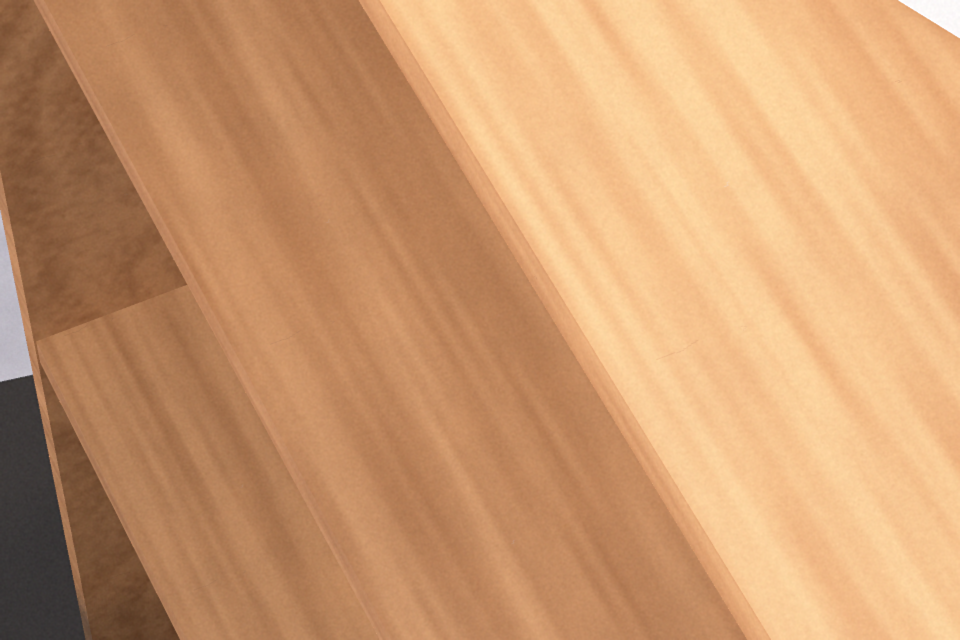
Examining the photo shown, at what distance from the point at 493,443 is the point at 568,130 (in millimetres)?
189

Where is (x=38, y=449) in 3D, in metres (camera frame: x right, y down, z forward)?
(-0.119, 0.035, 1.161)

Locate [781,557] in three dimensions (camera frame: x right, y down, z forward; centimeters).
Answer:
(3.4, 2.7, 49.3)

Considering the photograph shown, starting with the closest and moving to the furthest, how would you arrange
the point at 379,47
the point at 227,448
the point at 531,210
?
1. the point at 531,210
2. the point at 379,47
3. the point at 227,448

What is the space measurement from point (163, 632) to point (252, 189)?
320 mm

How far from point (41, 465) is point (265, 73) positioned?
1.319 feet

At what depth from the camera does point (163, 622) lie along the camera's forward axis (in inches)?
41.51

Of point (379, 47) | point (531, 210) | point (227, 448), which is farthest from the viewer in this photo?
point (227, 448)

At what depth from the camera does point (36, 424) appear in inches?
45.94

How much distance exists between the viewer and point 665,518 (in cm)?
70.8

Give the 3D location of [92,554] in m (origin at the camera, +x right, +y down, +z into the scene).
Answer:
(-0.092, 0.056, 1.022)

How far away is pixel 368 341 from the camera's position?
73.4 centimetres

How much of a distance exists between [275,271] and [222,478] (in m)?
0.19

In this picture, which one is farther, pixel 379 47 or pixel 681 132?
pixel 379 47

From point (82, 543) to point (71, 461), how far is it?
32 millimetres

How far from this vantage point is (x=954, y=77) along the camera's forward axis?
538 mm

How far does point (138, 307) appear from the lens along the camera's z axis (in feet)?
3.15

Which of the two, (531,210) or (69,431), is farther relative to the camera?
(69,431)

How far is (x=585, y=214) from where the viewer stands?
52.6 centimetres

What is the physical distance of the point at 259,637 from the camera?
2.965 ft

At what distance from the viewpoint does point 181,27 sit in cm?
78.1
